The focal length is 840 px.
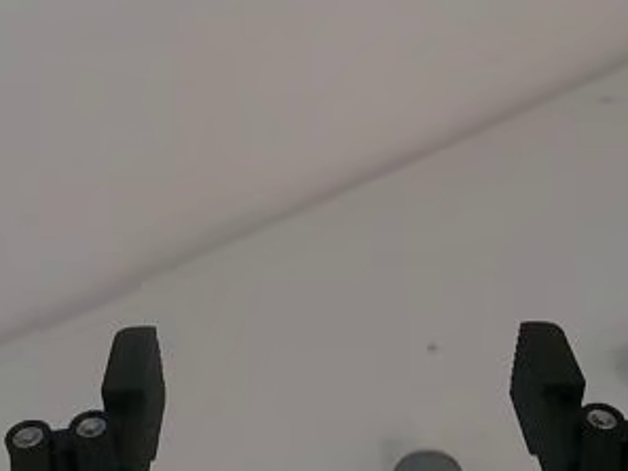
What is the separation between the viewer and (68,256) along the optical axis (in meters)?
0.437

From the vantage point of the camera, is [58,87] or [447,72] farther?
[447,72]

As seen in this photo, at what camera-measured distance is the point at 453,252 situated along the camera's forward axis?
479mm

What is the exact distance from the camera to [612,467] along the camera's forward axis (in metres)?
0.136

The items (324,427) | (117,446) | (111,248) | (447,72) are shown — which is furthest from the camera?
(447,72)

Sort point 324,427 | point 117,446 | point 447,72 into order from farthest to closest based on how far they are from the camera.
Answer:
point 447,72, point 324,427, point 117,446

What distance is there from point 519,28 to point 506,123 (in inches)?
2.68

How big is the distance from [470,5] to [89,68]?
0.265 meters

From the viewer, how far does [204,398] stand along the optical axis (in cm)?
39.9

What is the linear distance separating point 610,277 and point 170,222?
0.240 m

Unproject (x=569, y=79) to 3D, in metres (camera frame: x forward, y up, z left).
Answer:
(0.633, 0.118, -0.194)

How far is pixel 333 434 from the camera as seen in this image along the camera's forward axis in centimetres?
36.6

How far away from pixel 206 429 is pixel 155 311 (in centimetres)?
10.2

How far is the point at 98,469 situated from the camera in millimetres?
138

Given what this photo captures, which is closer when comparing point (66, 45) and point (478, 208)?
point (66, 45)

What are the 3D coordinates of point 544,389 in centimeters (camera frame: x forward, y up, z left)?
(15.4, -2.9, -4.3)

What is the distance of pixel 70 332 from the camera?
45.0cm

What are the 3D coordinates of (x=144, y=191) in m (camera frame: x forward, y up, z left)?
(0.450, 0.024, 0.091)

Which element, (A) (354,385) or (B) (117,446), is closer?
(B) (117,446)

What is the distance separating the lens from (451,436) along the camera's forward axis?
355 mm

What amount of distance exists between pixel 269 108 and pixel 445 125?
0.149 meters

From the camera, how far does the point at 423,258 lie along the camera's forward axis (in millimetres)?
478

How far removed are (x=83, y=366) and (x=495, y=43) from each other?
1.140 ft
